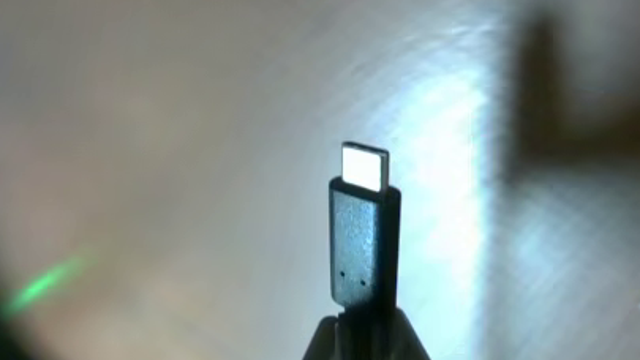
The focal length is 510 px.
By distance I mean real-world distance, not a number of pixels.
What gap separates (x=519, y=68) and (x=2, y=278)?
383 millimetres

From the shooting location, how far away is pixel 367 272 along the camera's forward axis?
0.086 metres

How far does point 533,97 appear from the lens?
9.5 cm

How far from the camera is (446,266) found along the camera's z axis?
0.125 metres

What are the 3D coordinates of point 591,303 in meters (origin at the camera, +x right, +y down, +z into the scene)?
(0.057, 0.026, 0.105)

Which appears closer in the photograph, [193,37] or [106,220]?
[193,37]

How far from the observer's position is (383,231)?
83 millimetres

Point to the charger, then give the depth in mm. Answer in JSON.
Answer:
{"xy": [365, 223], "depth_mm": 83}

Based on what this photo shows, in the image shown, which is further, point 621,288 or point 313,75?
point 313,75

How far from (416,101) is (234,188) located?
73 mm

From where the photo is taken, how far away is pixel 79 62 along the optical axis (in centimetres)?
18.5

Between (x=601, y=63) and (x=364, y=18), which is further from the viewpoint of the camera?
(x=364, y=18)

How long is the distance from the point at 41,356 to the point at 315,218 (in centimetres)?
33.8

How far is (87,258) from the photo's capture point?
0.259m

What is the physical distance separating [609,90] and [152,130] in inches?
5.51

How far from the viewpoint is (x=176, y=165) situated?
0.580 ft

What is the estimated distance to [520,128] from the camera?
0.324 ft

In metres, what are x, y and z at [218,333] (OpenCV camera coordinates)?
(-0.040, 0.062, 0.210)
